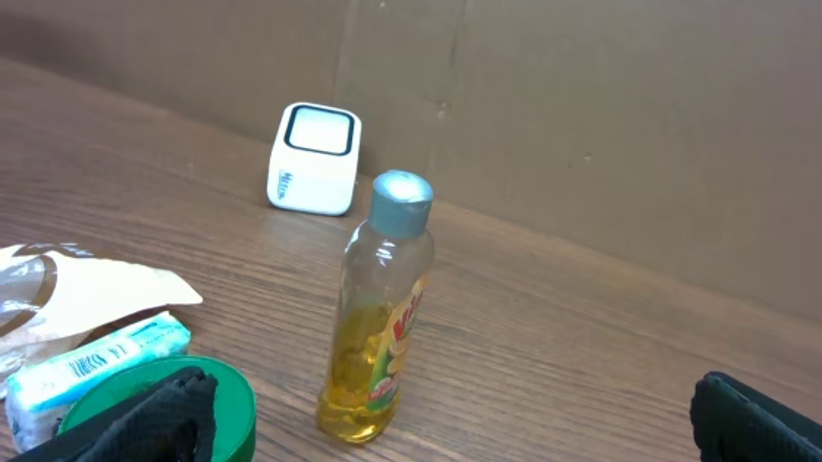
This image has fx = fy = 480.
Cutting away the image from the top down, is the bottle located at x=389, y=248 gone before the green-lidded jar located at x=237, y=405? yes
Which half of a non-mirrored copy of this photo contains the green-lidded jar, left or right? left
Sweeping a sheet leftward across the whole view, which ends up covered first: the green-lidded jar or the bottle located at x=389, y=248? the bottle
